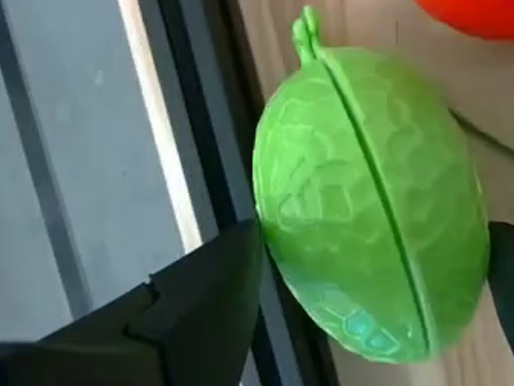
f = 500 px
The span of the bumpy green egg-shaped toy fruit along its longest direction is 84 millimetres.
